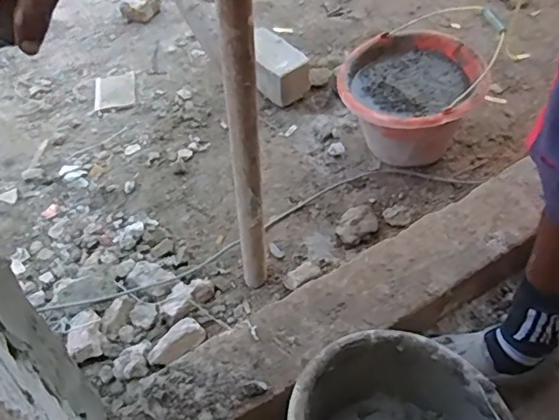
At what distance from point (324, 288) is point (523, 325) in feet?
0.976

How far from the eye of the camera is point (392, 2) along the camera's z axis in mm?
1626

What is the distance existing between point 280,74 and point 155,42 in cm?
44.4

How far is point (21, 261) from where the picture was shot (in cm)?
105.6

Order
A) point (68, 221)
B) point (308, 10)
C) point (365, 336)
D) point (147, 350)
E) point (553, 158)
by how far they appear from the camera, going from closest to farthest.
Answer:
point (553, 158)
point (365, 336)
point (147, 350)
point (68, 221)
point (308, 10)

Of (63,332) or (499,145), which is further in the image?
(499,145)

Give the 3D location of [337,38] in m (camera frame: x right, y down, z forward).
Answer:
(0.160, -0.476, 1.509)

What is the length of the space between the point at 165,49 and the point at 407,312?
1.010 metres

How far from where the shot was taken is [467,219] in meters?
0.961

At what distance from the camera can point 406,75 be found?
3.706 feet

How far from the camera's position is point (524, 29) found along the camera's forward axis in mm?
1538

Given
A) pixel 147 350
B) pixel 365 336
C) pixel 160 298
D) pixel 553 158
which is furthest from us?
pixel 160 298

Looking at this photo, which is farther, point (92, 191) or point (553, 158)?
point (92, 191)

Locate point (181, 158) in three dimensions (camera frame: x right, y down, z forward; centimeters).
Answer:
(-22.0, -11.6, 122.7)

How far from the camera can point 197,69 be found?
144.2cm

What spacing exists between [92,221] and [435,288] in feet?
2.264

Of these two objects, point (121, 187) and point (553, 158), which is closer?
point (553, 158)

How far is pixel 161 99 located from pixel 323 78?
41.7cm

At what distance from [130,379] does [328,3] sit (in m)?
1.214

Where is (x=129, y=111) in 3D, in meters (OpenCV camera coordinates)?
(-0.370, -0.242, 1.339)

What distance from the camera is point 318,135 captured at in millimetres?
1287

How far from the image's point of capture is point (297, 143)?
1270mm

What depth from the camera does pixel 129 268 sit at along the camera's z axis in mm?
1022
